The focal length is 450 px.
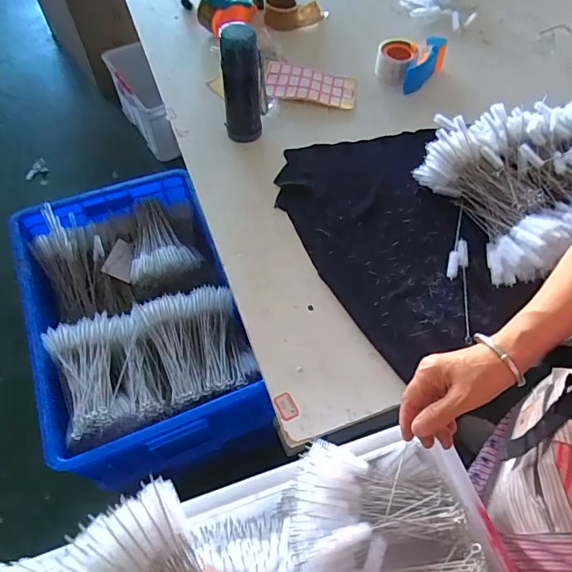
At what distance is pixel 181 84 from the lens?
1073 millimetres

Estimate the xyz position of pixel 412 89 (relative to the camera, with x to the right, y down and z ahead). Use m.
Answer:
(0.272, -0.422, 0.964)

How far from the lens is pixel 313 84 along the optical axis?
97.4 cm

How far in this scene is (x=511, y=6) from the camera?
44.61 inches

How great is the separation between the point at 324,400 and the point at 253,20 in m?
0.928

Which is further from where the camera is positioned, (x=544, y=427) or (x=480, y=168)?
(x=480, y=168)

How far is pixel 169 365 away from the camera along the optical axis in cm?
86.1

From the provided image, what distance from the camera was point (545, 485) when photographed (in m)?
0.443

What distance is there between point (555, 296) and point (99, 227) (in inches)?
37.80

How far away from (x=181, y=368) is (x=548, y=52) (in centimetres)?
115.4

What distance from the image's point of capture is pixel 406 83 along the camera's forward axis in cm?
94.3

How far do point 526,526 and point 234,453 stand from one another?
909 millimetres

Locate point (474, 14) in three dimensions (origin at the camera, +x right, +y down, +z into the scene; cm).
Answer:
(47.2, -67.7, 111.9)

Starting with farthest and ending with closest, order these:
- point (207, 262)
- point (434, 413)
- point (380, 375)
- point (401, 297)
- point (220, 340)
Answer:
point (207, 262) → point (220, 340) → point (401, 297) → point (380, 375) → point (434, 413)

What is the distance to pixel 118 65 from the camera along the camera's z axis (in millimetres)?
1942

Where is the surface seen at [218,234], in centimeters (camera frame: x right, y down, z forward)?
(-11.6, -8.8, 78.2)

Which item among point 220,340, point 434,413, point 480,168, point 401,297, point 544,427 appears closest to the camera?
point 434,413

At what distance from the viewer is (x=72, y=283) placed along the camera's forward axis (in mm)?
1030

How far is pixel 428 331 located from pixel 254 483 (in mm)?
337

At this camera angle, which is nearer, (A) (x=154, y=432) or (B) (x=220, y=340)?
(A) (x=154, y=432)

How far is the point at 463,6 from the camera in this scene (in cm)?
113.8

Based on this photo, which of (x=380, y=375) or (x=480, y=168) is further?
(x=480, y=168)

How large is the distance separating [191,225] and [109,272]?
217mm
